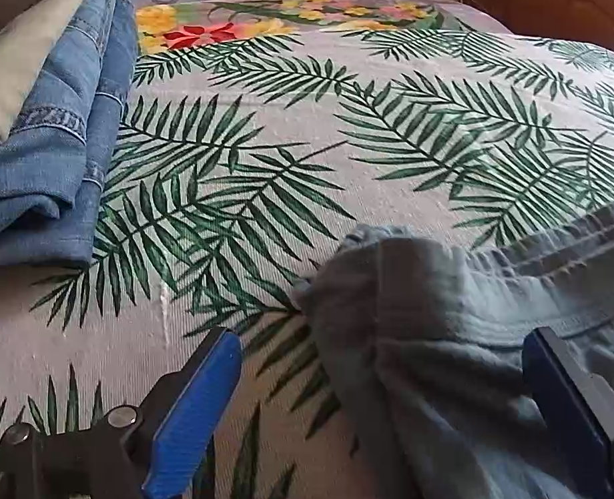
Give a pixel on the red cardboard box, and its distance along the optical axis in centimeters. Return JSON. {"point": null, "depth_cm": null}
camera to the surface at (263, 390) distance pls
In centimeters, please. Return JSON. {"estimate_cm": 13.3}
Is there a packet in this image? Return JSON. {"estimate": false}
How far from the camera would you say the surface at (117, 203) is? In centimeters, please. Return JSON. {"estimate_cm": 19.2}
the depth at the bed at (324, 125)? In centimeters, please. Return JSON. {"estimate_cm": 22.7}
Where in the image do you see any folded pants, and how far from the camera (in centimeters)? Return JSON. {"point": [524, 381], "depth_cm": 9.7}
